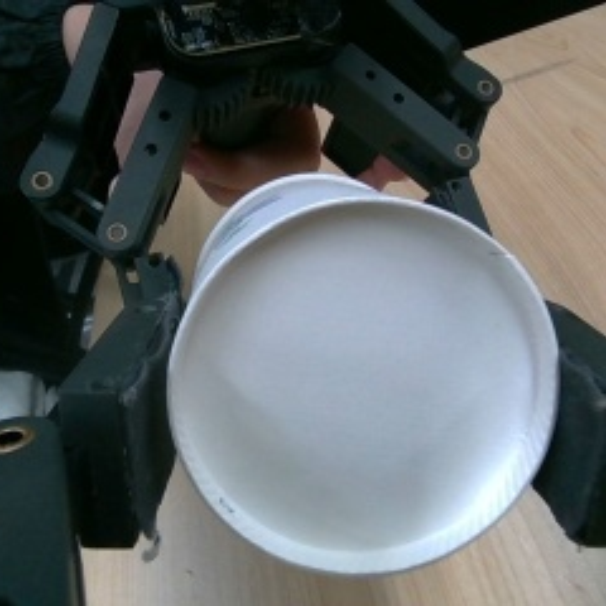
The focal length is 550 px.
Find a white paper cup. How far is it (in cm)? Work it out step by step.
Position in the image: (364, 382)
Edges: (179, 327), (545, 441)
Span in the image = sqrt((545 - 179)**2 + (441 - 327)**2) = 383 px
True span ~ 5.4 cm
Depth = focal length * true span / span in the image = 550 * 5.4 / 383 = 7.8 cm
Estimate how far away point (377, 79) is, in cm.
15.1
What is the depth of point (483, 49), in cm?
48.1
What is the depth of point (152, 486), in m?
0.078
